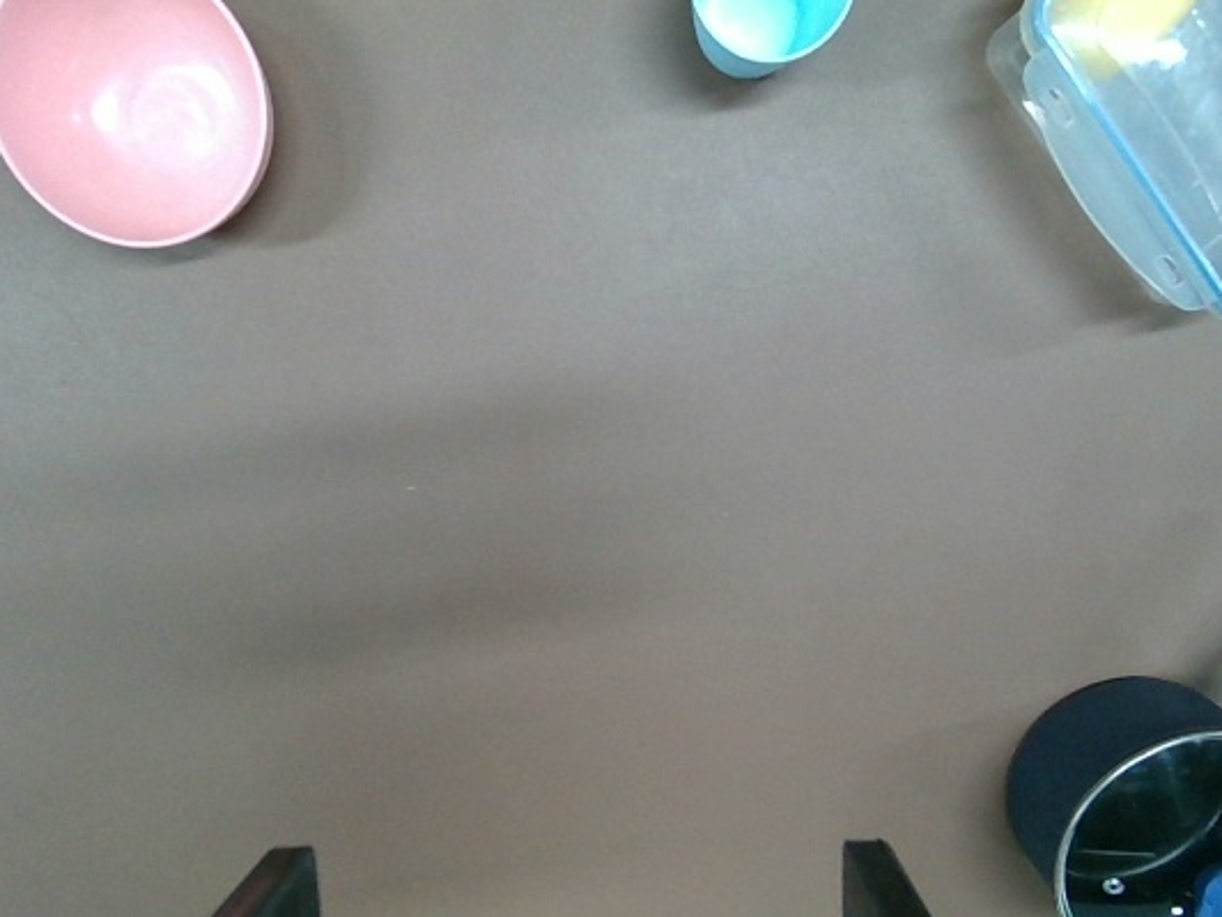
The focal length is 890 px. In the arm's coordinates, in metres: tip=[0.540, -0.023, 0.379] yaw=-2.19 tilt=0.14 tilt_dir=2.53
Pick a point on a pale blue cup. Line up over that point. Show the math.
Pale blue cup: pixel (759, 21)
Spot straight below the gripper: (618, 469)
Error right in the picture: about 0.078 m
Error up in the picture: about 0.240 m
Picture right, in the arm's axes = (cos(yaw), sin(yaw)) = (cos(-2.19), sin(-2.19)) = (-0.580, -0.814)
Picture up, in the arm's axes = (-sin(yaw), cos(yaw)) = (0.814, -0.580)
Move = error right * picture right + error up * picture up = 0.078 * (-0.580, -0.814) + 0.240 * (0.814, -0.580) = (0.150, -0.203) m
Goal = tip + move = (0.540, -0.023) + (0.150, -0.203) = (0.690, -0.226) m
Distance to move = sqrt(0.150^2 + (-0.203)^2) = 0.252 m
Lined up before moving (within 0.02 m)? 0.252 >= 0.02, so no
